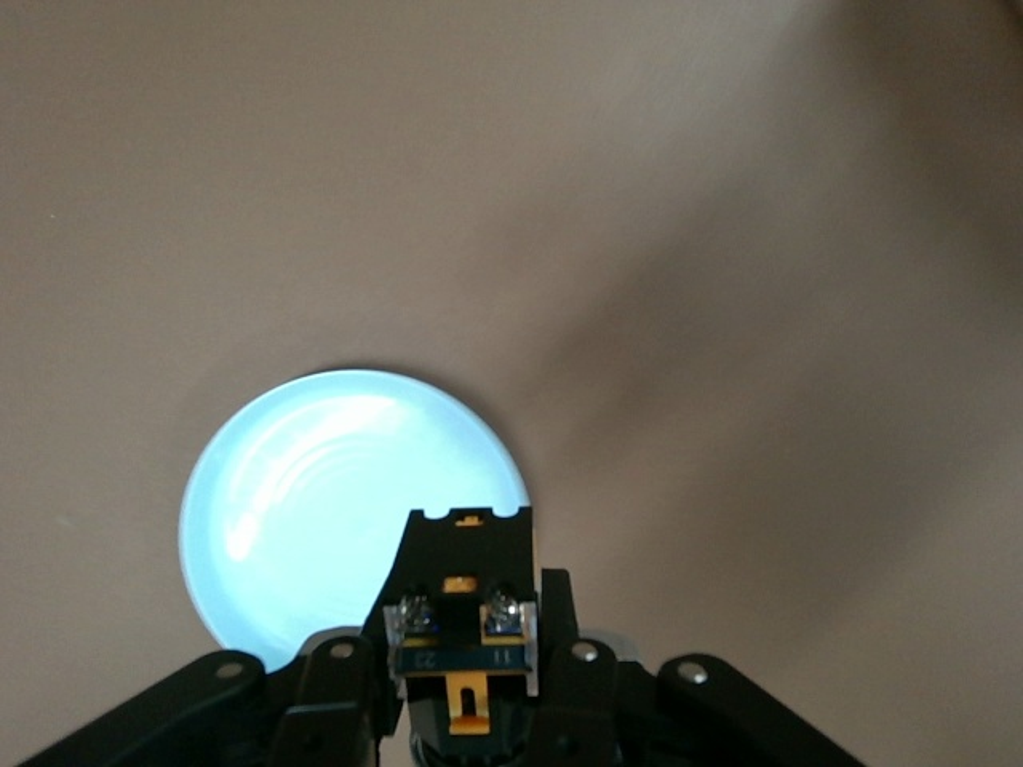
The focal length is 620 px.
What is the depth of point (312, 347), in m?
0.34
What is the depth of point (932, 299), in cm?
35.4
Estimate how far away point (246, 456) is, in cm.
33.1
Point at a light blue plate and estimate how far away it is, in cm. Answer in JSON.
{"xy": [304, 491], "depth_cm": 33.6}
